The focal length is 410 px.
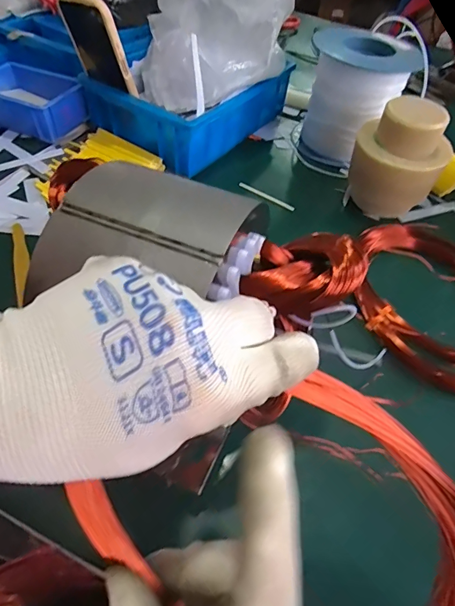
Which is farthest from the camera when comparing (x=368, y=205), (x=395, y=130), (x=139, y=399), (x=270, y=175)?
(x=270, y=175)

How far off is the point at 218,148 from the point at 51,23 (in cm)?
35.8

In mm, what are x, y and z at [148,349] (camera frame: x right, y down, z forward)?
(-25, 15, 130)

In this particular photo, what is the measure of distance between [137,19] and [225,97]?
255 mm

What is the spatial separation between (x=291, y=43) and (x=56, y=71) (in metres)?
0.570

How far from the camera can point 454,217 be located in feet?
1.856

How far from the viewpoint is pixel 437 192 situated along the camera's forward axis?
565mm

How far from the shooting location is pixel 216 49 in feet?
1.726

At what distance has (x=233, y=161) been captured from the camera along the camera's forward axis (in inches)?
24.77

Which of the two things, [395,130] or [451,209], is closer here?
[395,130]

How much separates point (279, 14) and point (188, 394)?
0.570 meters

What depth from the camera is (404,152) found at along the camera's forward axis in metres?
0.484

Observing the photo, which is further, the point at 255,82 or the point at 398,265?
the point at 255,82

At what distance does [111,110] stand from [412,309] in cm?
46.2

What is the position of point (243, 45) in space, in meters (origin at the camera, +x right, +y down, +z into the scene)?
(0.020, -0.331, 0.529)

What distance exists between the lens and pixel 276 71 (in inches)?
22.69

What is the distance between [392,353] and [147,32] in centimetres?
59.2

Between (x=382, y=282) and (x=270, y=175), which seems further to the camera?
(x=270, y=175)

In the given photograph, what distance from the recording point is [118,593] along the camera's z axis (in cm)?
16.0

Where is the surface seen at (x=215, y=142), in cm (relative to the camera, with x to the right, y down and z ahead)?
(-1.7, -22.2, 57.1)

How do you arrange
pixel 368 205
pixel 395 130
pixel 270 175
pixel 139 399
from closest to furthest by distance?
pixel 139 399 < pixel 395 130 < pixel 368 205 < pixel 270 175

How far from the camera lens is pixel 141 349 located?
0.130 meters

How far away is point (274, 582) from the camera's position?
12.6 centimetres
